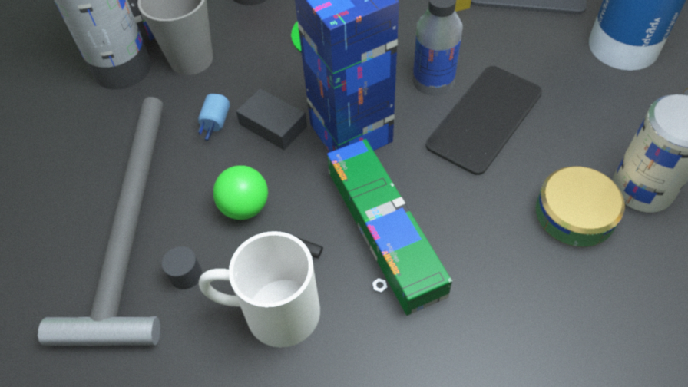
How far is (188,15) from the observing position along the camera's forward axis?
750mm

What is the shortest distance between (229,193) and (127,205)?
0.121m

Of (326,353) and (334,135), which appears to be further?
(334,135)

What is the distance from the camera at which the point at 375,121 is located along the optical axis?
0.713 meters

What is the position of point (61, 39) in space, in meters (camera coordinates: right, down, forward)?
(-0.389, -0.212, 0.884)

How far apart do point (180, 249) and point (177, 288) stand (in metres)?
0.042

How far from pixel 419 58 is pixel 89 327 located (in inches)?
18.34

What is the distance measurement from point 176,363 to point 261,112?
0.303 m

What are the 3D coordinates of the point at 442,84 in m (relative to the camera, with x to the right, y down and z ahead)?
(0.121, -0.133, 0.786)

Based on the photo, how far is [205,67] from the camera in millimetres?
839

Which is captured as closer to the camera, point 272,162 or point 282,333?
point 282,333

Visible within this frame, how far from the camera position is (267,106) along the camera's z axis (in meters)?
0.766

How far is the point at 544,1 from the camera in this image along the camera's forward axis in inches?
34.59

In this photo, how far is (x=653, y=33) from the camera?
2.502ft

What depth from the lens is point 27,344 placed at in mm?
637

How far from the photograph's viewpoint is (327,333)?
63.2 cm

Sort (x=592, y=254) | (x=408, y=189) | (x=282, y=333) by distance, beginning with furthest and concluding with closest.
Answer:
(x=408, y=189) > (x=592, y=254) > (x=282, y=333)
